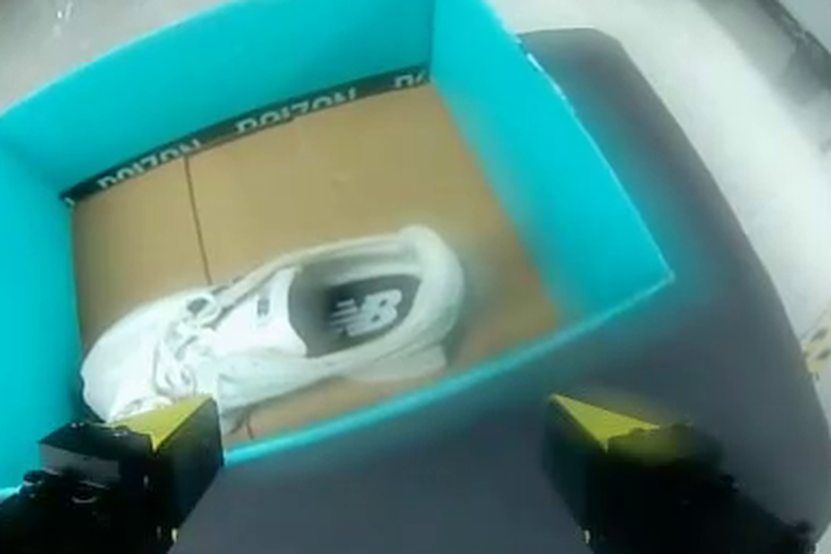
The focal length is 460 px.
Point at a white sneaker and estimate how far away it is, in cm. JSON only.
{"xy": [284, 321], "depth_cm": 22.6}
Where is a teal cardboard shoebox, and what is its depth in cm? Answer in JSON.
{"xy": [552, 181], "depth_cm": 28.2}
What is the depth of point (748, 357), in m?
0.321
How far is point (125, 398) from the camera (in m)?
0.259
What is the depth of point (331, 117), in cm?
41.6
